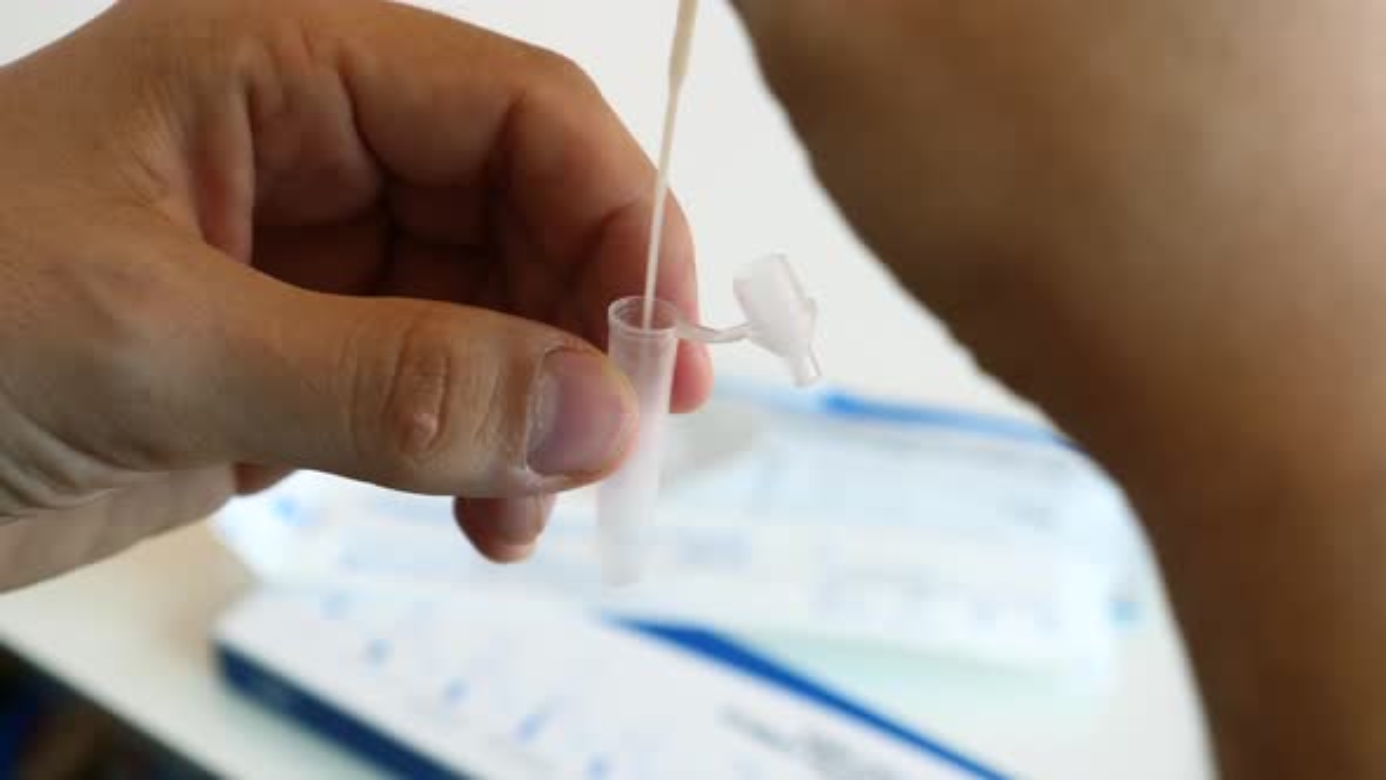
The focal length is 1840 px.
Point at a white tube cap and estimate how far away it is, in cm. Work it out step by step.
Position in the image: (781, 315)
Edge pixels: (755, 261), (811, 384)
Apparent size = sqrt((811 - 755)**2 + (384 - 261)**2) = 135 px
Actual size ~ 2.0 cm
Distance = focal length * actual size / apparent size = 1840 * 2.0 / 135 = 27.3 cm
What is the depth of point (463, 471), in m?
0.284
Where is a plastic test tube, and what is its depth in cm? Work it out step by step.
Position in the image: (649, 445)
Edge pixels: (621, 583), (656, 301)
Apparent size = sqrt((656 - 621)**2 + (583 - 301)**2) = 284 px
Actual size ~ 4.8 cm
Distance = focal length * actual size / apparent size = 1840 * 4.8 / 284 = 31.1 cm
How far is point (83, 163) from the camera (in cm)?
29.3
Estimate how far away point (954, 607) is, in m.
0.427
